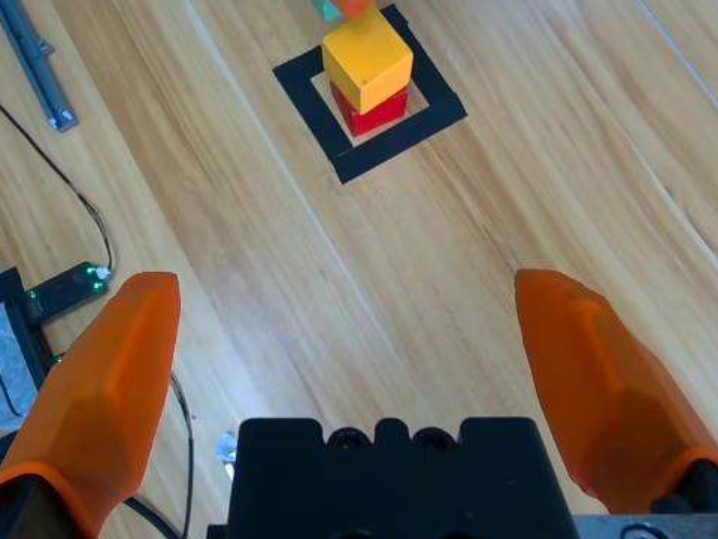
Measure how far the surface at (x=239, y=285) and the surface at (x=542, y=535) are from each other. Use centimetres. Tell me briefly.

The distance is about 34.5 centimeters.

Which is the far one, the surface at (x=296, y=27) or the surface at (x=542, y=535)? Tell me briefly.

That would be the surface at (x=296, y=27).

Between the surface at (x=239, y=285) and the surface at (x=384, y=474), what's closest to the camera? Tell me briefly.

Looks like the surface at (x=384, y=474).

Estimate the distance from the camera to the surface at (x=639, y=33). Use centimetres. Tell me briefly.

Looks like 42.8 centimeters.

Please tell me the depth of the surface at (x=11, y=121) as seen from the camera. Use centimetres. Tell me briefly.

It's about 41.2 centimeters away.

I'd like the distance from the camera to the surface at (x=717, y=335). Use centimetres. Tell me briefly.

Looks like 39.6 centimeters.

